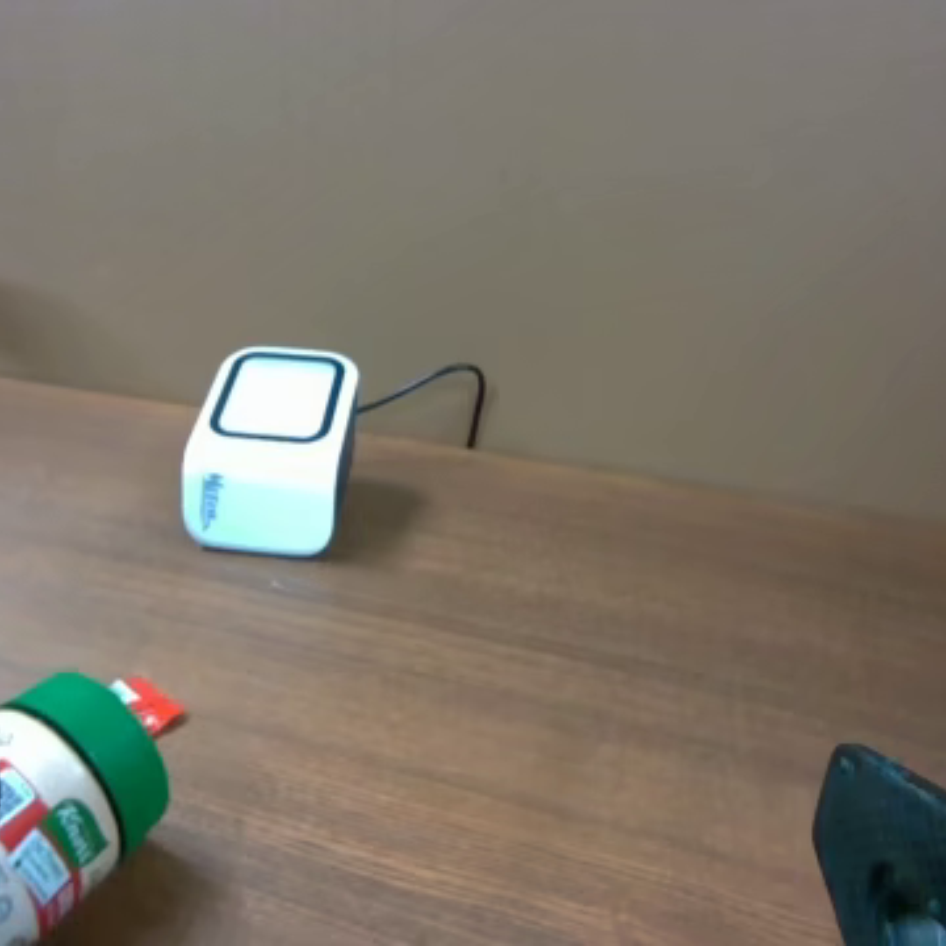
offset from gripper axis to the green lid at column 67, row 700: 4.2 in left and 4.1 in down
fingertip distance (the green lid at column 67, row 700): 8.0 in
